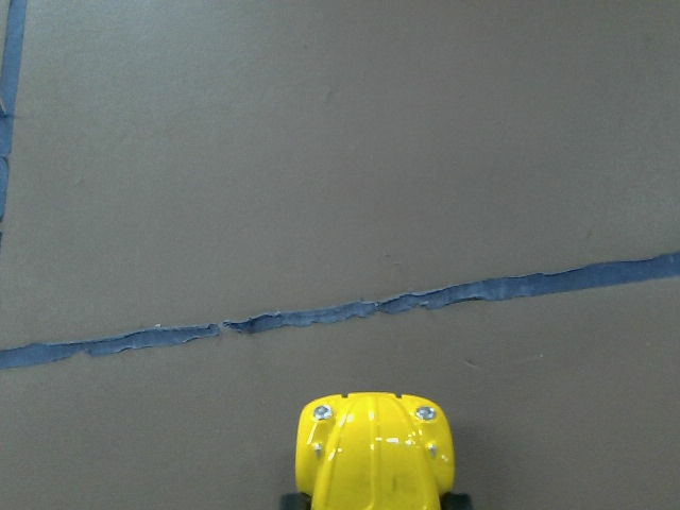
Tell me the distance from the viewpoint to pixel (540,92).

233mm

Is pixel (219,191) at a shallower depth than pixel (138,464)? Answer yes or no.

no

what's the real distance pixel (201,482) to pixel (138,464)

27mm

